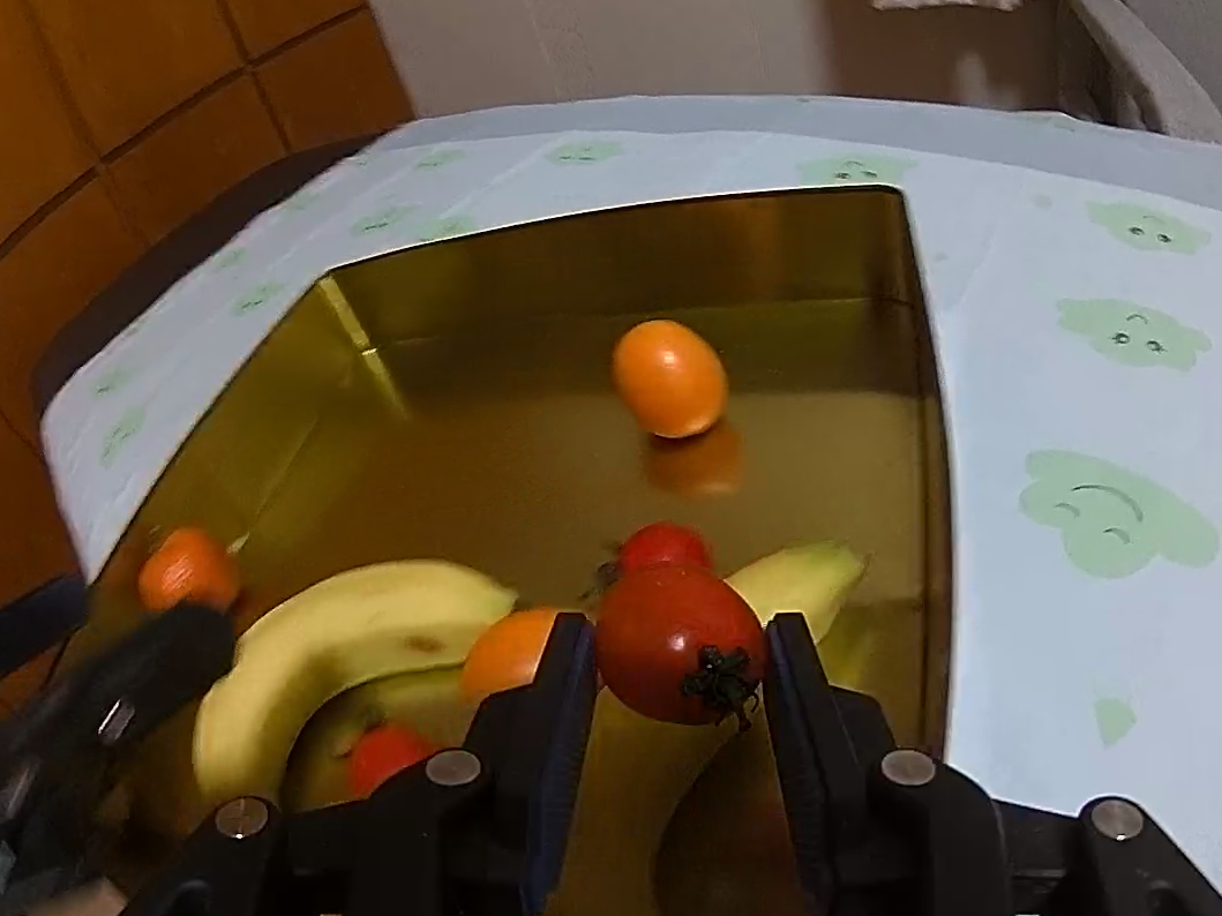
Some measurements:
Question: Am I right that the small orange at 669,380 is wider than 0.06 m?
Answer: no

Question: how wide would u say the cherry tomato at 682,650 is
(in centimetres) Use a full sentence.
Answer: Edge to edge, the cherry tomato at 682,650 spans 2.8 cm.

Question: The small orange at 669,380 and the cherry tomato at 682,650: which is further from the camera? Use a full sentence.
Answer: Between the small orange at 669,380 and the cherry tomato at 682,650, the object deeper in the scene is the small orange.

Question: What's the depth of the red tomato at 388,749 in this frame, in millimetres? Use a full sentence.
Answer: From the lens, the red tomato at 388,749 is about 160 mm away.

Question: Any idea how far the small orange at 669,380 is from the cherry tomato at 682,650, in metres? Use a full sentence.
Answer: From the small orange at 669,380 to the cherry tomato at 682,650 it is 0.132 m.

